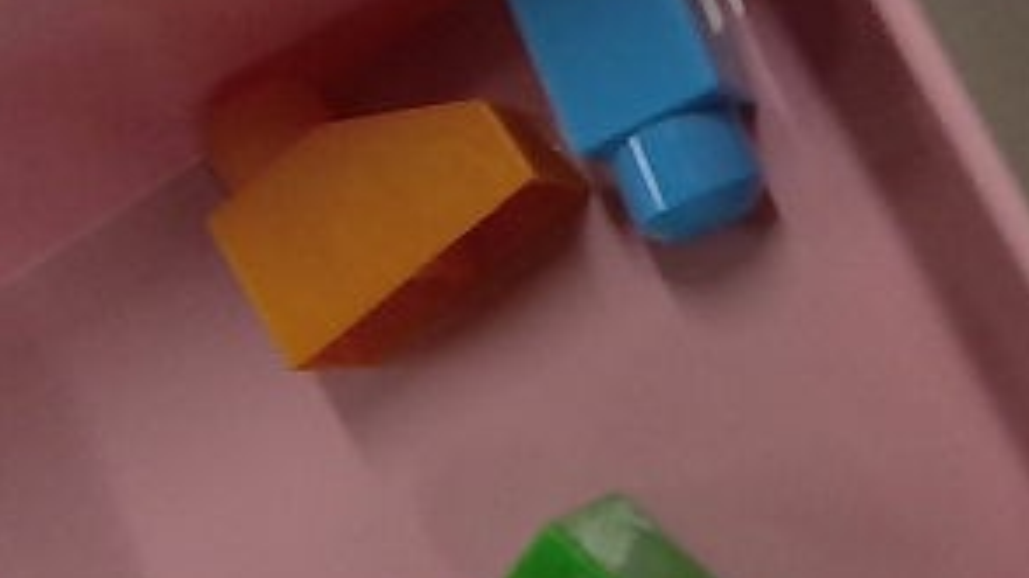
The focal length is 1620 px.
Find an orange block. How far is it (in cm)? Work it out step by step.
Location: (386, 218)
Endpoints: (253, 300), (531, 130)
Apparent size = sqrt((531 - 253)**2 + (300 - 130)**2) = 326 px
Real size ~ 6.5 cm
Distance = focal length * real size / apparent size = 1620 * 6.5 / 326 = 32.3 cm
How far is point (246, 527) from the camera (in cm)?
34.9
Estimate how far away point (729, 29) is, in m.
0.327
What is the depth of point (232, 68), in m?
0.328
